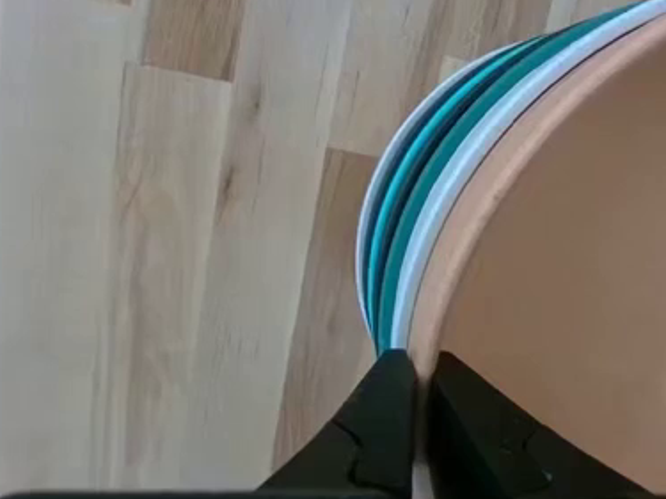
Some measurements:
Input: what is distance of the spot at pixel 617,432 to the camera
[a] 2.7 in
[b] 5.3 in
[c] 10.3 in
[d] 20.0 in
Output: [b]
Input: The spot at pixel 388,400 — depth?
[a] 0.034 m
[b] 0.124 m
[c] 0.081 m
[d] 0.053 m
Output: [c]
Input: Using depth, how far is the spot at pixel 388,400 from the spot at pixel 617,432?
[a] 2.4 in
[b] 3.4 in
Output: [b]
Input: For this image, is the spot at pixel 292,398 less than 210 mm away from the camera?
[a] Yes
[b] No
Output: [b]
